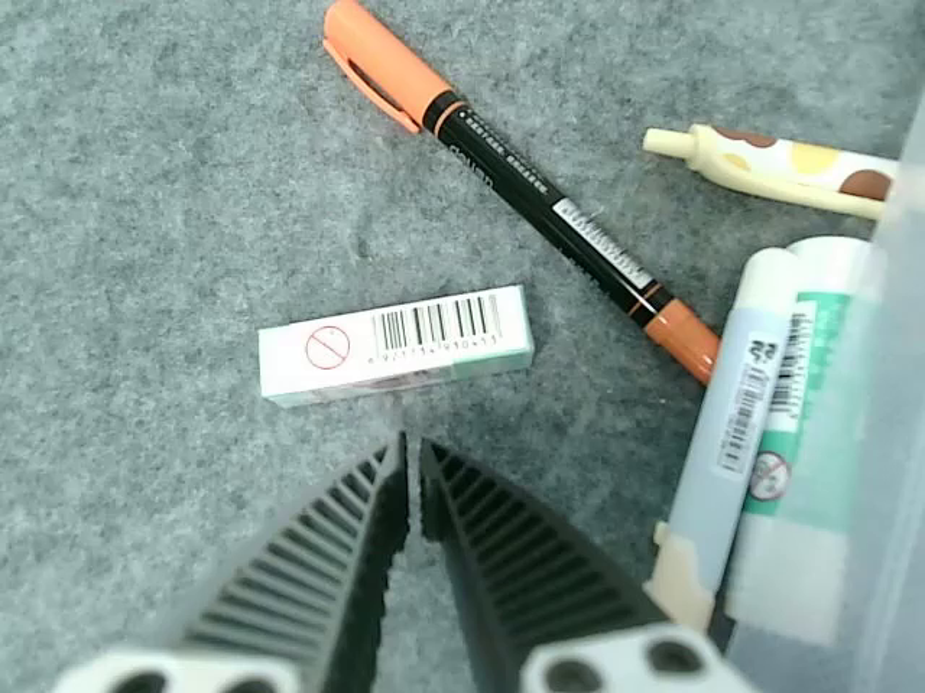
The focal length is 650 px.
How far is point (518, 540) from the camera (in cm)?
10.1
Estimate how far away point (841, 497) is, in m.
0.12
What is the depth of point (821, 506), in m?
0.13
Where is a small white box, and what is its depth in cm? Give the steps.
Pixel: (425, 342)
Opposite edges: (261, 370), (527, 325)
Span in the image = √((527 − 261)² + (370 − 325)²) = 270 px
Physical span ≈ 5.9 cm
Depth = focal length × physical span / span in the image = 650 × 5.9 / 270 = 14.2 cm
